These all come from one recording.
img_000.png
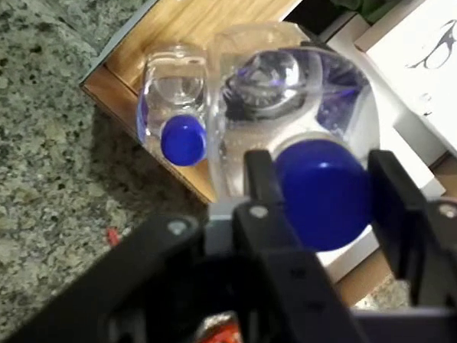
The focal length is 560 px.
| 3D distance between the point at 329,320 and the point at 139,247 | 0.044 m |
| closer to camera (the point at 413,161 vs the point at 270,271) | The point at 270,271 |
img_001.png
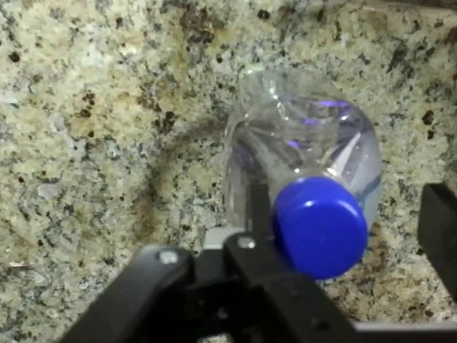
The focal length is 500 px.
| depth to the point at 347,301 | 0.356 m |
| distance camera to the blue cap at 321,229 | 0.148 m |
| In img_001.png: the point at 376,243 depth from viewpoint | 0.343 m |
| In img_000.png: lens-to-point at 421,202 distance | 0.138 m |
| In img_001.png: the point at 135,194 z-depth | 0.335 m |
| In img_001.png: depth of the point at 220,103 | 0.316 m |
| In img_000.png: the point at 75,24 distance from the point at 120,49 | 0.173 m |
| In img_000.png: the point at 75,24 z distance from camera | 0.639 m |
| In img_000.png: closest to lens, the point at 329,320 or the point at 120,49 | The point at 329,320 |
